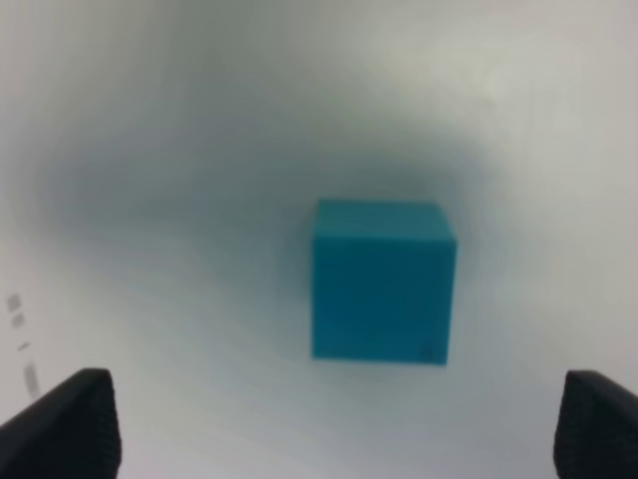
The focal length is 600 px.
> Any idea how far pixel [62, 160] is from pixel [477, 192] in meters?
approx. 0.140 m
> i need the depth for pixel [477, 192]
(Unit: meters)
approx. 0.207 m
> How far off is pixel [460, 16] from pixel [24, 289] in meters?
approx. 0.171 m
